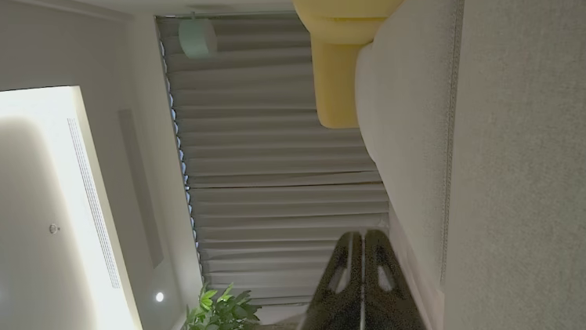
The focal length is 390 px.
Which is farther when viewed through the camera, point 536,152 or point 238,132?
point 238,132

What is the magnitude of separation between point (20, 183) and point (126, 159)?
3.755 feet

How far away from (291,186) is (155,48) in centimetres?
171.2

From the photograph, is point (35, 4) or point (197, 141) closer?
point (35, 4)

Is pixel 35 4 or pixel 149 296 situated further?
pixel 149 296

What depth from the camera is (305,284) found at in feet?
13.622

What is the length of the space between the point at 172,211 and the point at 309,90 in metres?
1.824

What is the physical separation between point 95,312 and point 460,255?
10.886ft

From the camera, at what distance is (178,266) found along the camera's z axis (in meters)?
4.246

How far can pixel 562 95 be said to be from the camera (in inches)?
6.71

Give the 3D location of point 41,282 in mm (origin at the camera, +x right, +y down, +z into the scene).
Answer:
(-1560, 741, 2587)

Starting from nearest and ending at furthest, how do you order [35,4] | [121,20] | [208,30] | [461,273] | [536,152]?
[536,152], [461,273], [35,4], [208,30], [121,20]

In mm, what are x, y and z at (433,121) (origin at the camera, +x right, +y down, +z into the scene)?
(214, -68, 575)

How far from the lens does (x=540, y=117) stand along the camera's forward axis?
0.623 ft

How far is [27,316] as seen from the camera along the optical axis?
2454 mm

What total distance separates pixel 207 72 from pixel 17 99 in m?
1.602

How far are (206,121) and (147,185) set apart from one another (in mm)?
826

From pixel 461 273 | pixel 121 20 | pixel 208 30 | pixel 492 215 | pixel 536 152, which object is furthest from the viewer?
pixel 121 20

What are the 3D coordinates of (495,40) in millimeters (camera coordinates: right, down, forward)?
(137, -86, 254)

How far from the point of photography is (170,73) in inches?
153.05

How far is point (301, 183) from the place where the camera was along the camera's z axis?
395.1cm

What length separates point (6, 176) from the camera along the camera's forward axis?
2428mm

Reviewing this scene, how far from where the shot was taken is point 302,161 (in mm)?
3903
